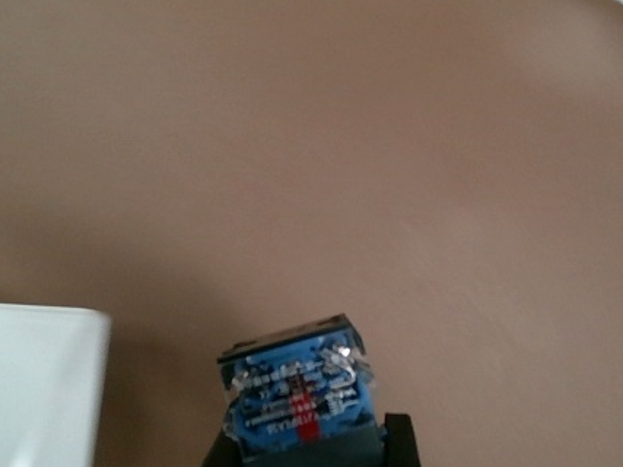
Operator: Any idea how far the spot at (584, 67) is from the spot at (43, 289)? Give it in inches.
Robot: approx. 16.7 in
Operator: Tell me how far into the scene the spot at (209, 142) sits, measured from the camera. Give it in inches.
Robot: approx. 16.7 in
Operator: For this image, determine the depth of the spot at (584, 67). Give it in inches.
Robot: approx. 15.8 in
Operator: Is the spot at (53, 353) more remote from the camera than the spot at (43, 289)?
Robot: no
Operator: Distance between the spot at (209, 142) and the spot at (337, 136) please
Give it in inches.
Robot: approx. 3.7 in
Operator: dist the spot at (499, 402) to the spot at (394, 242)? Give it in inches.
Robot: approx. 5.2 in
